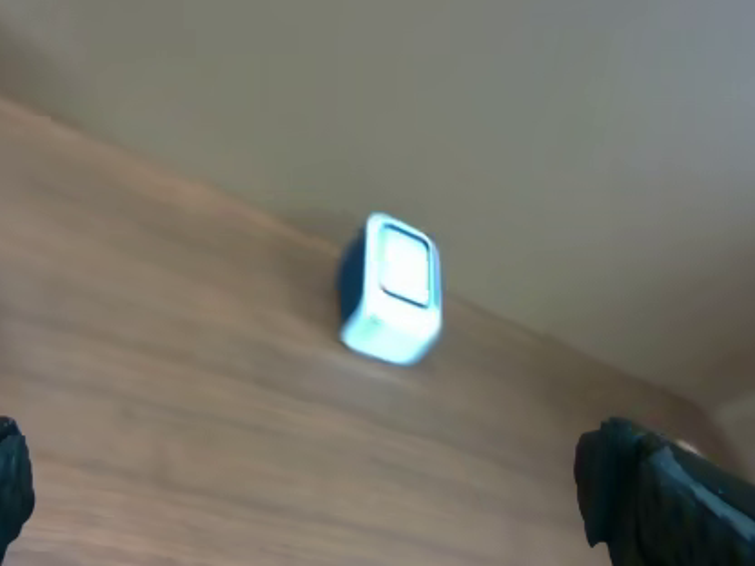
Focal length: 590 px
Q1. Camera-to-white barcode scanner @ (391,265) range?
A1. Roughly 57.8 cm from the viewpoint.

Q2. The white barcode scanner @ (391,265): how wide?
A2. Maybe 10.2 cm.

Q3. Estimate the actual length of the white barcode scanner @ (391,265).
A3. Around 14.5 cm long.

